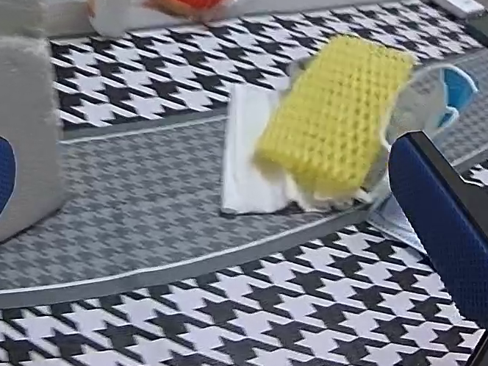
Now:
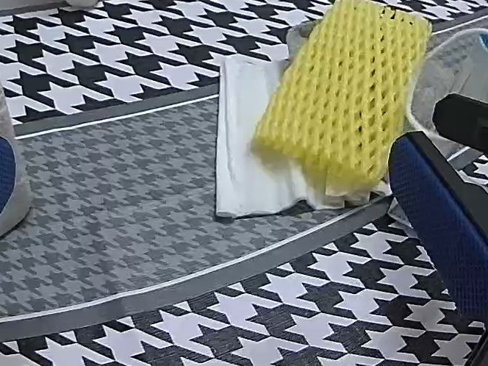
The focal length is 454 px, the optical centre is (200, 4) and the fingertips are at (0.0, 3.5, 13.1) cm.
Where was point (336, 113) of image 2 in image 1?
[325, 132]
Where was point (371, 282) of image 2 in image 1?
[350, 273]
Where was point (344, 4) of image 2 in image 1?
[338, 41]
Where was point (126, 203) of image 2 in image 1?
[146, 199]
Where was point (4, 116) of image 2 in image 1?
[54, 121]
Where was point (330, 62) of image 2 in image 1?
[322, 90]
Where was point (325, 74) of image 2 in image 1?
[317, 99]
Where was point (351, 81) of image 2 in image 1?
[339, 106]
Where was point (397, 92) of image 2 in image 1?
[378, 116]
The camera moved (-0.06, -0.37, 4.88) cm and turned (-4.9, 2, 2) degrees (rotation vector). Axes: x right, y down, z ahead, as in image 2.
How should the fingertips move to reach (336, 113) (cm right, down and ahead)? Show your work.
In image 1: (325, 132)
Lens distortion: too large to triangulate
Depth ≈ 21.9 cm
Right of the camera ≈ 6.9 cm
Down from the camera ≈ 5.6 cm
Offset = (right, down, depth) − fingertips = (6.9, 5.6, 21.9) − (0.0, 3.5, 13.1) = (6.9, 2.1, 8.8) cm
Would closing now pinch that exact spot? no
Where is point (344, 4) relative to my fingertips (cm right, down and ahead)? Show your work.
In image 1: (338, 41)
Lens distortion: small
With the camera's turn undone = (338, 41) rotated by (4.9, -2, -2) degrees = (321, -3)
Shift in x = 321 − 344 = -23 px
Pixels from centre = 321 − 200 = 121 px
Depth = (focal length × move right − pixels from centre × move ahead) ÷ shift = (454 × (-0.06) − 121 × 4.88) ÷ (-23) = (-27.24 − 590.48) ÷ (-23) = -617.72 ÷ (-23) = 26.9 cm
Right of the camera ≈ 8.8 cm
Down from the camera ≈ 0.0 cm
Offset = (right, down, depth) − fingertips = (8.8, 0.0, 26.9) − (0.0, 3.5, 13.1) = (8.8, -3.5, 13.8) cm
Would closing now pinch that exact spot? no
